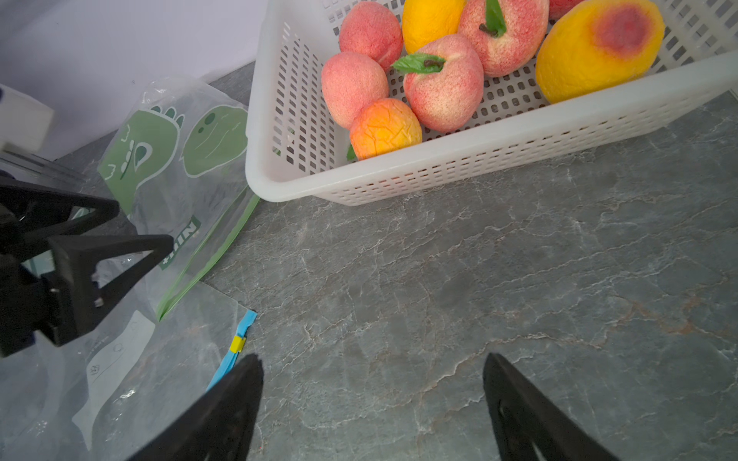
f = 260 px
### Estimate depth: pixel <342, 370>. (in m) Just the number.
0.226

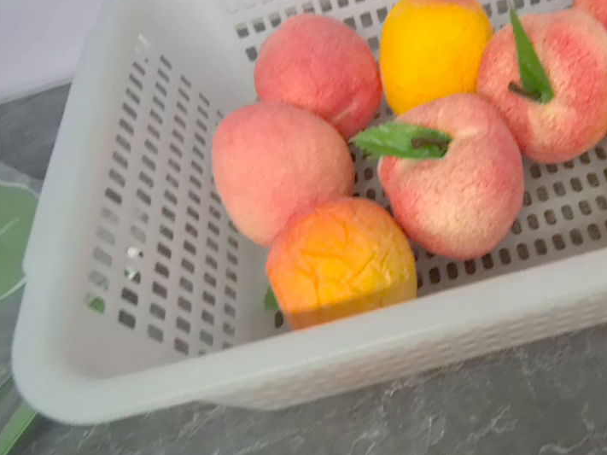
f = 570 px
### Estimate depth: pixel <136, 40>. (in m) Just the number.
0.346

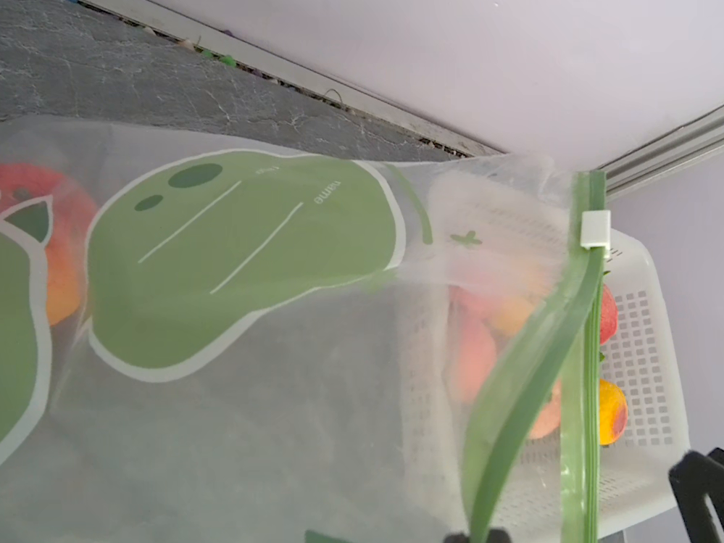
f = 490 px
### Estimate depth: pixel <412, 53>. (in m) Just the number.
0.459

